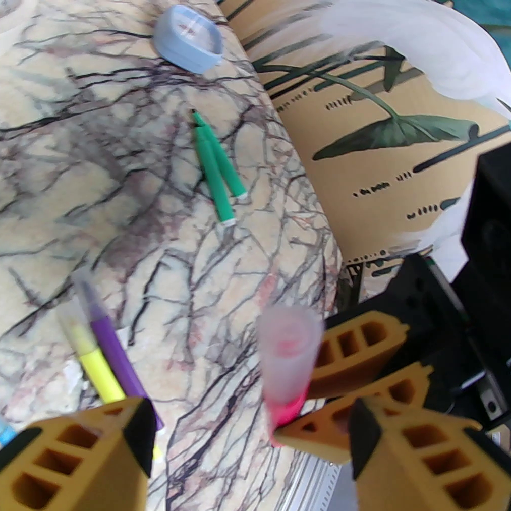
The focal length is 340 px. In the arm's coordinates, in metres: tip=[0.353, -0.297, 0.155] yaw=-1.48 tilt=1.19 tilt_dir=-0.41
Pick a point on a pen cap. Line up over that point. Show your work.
Pen cap: at (289, 332)
Going straight down, the gripper lands at: (56, 388)
Gap right in the picture ≈ -0.012 m (as if seen from straight overhead; perspective puts the point's pixel right of the landing spot)
Gap up in the picture ≈ 0.016 m
Picture right, in the arm's axes = (cos(yaw), sin(yaw)) = (cos(-1.48), sin(-1.48)) = (0.091, -0.996)
Picture up, in the arm's axes = (-sin(yaw), cos(yaw)) = (0.996, 0.091)
Move = gap right * picture right + gap up * picture up = -0.012 * (0.091, -0.996) + 0.016 * (0.996, 0.091) = (0.015, 0.013) m
Target = tip + move = (0.353, -0.297) + (0.015, 0.013) = (0.368, -0.284) m
Length of the move = sqrt(0.015^2 + 0.013^2) = 0.01985 m
Lined up to begin with (within 0.02 m)? 0.01985 < 0.02, so yes
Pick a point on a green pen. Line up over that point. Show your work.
Green pen: at (204, 148)
Going straight down, the gripper lands at: (56, 388)
Gap right in the picture ≈ 0.104 m
Gap up in the picture ≈ 0.259 m
Picture right, in the arm's axes = (cos(yaw), sin(yaw)) = (cos(-1.48), sin(-1.48)) = (0.091, -0.996)
Picture up, in the arm's axes = (-sin(yaw), cos(yaw)) = (0.996, 0.091)
Move = gap right * picture right + gap up * picture up = 0.104 * (0.091, -0.996) + 0.259 * (0.996, 0.091) = (0.267, -0.080) m
Target = tip + move = (0.353, -0.297) + (0.267, -0.080) = (0.620, -0.377) m
Length of the move = sqrt(0.267^2 + (-0.080)^2) = 0.279 m
Lined up to begin with (within 0.02 m)? 0.279 >= 0.02, so no
